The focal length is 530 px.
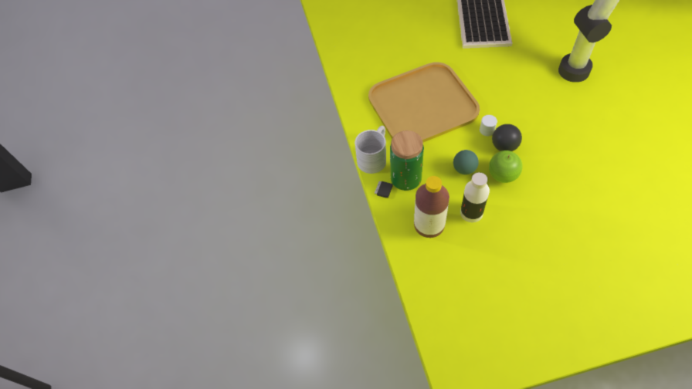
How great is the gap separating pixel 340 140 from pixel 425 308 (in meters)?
1.135

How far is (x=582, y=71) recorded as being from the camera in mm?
1316

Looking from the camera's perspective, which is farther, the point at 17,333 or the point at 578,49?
the point at 17,333

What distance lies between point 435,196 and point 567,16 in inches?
31.22

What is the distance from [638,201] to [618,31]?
1.760 feet

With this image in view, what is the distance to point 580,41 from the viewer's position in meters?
1.259

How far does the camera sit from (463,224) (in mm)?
1159

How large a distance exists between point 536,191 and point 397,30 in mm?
618

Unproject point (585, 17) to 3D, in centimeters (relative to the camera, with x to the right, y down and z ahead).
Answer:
(54.8, -40.5, 121.4)

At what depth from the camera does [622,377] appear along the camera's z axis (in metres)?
1.555

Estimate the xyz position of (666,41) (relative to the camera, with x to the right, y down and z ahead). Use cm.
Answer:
(84.0, -40.2, 139.3)

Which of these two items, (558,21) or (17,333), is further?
(17,333)

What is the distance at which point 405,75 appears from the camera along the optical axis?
1393mm

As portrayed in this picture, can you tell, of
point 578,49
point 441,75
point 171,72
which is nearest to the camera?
point 578,49

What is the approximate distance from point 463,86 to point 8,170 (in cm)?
171.6

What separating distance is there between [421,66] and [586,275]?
664 mm

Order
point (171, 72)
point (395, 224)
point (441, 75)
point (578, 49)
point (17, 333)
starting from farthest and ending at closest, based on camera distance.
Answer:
point (171, 72)
point (17, 333)
point (441, 75)
point (578, 49)
point (395, 224)

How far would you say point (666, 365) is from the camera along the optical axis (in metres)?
1.562

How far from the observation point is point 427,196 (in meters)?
1.040

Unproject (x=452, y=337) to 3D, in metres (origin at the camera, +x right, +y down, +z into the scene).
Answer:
(0.208, 0.279, 1.032)

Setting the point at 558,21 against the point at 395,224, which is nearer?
the point at 395,224

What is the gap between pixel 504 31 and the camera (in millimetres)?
1437

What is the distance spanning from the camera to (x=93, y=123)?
225.4 cm
